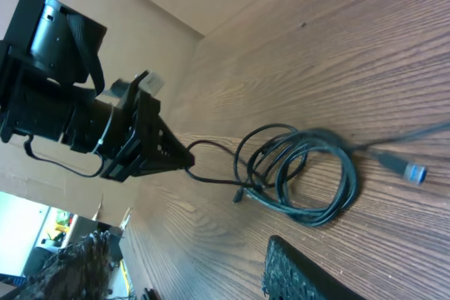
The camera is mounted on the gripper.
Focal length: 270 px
I need the approach-axis distance from the fingertips to the plug seen at (412, 171). [millimetres] Number only. 137
Q: lateral offset of the plug seen at (412, 171) from the end effector's fingertips. [millimetres] Number only. Use signs: + is right. 197
